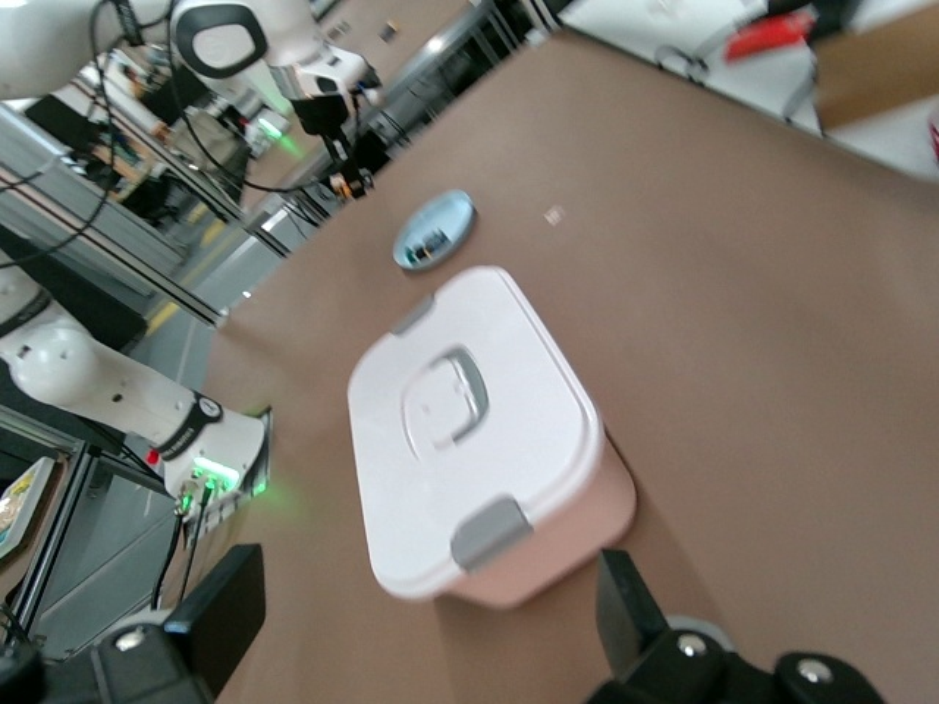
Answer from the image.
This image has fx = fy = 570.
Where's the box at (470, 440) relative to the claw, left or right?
right
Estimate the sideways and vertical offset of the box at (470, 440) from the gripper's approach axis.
11 mm to the right, 55 mm down
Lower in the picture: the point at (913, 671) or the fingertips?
the point at (913, 671)
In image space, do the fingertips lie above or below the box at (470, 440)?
below
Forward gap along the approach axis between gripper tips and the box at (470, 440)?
333 mm
